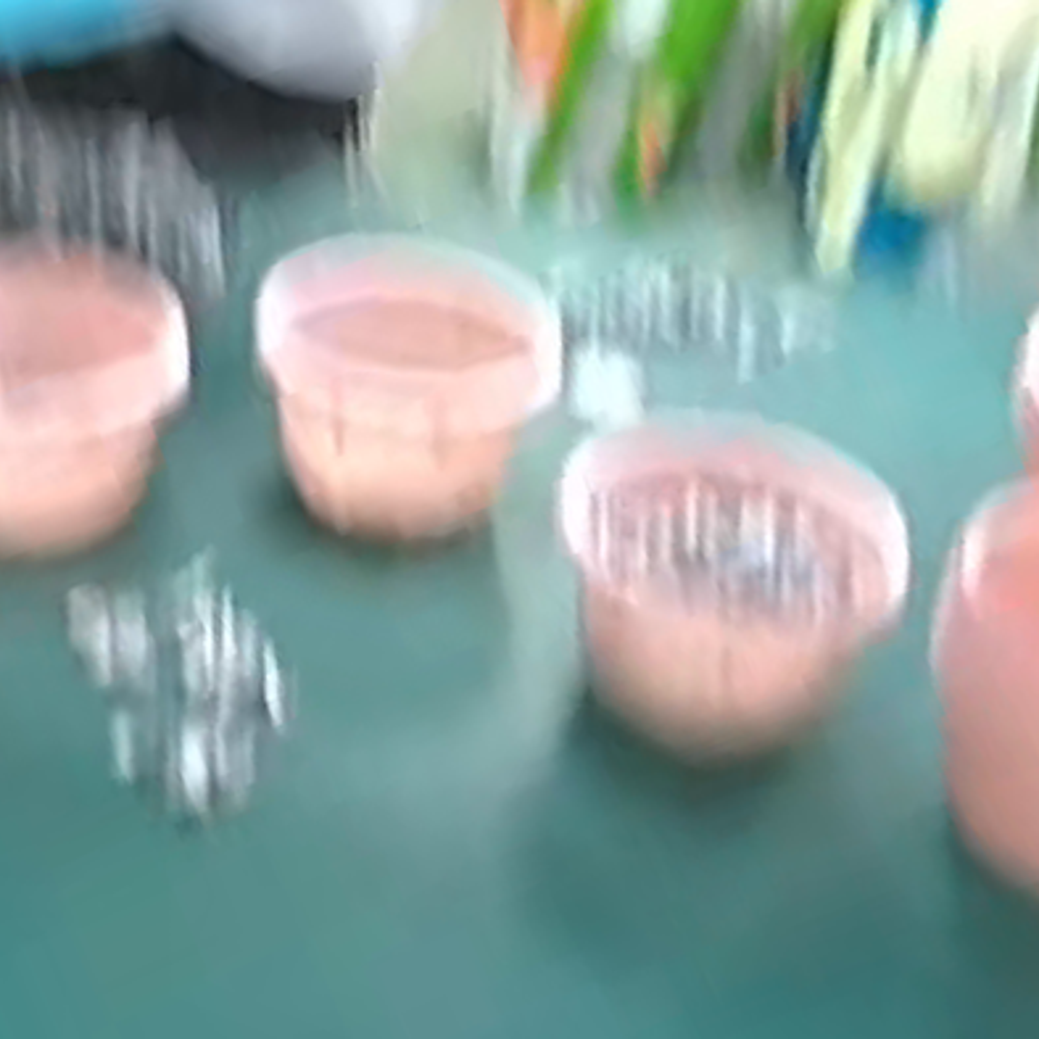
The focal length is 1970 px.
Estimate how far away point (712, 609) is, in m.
0.856
